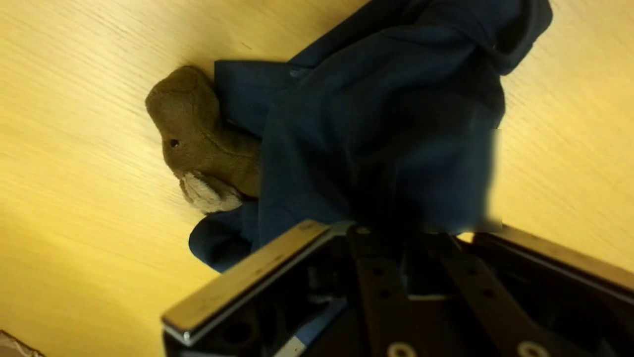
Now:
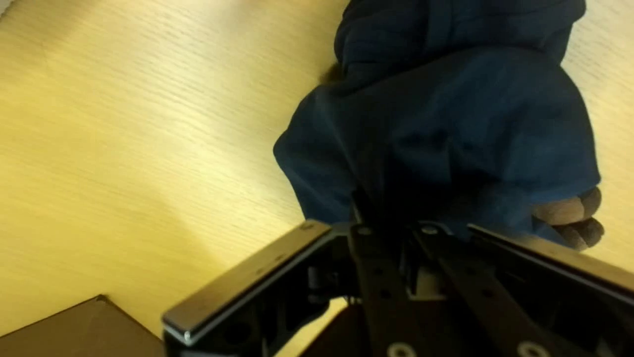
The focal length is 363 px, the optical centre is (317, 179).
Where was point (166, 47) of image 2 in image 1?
out of view
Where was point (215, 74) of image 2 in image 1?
out of view
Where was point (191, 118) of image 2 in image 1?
out of view
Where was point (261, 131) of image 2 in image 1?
[42, 52]
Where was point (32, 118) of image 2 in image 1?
out of view
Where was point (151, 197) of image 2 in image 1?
out of view
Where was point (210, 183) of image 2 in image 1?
out of view
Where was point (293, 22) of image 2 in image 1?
out of view
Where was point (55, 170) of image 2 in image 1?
out of view
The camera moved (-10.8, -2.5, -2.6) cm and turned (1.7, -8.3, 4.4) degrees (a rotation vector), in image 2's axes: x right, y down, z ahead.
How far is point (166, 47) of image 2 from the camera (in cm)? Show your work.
In image 1: out of view, so can't triangulate
Estimated depth ≈ 26.3 cm
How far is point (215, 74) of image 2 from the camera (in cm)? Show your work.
In image 1: out of view, so can't triangulate
Estimated depth ≈ 27.4 cm
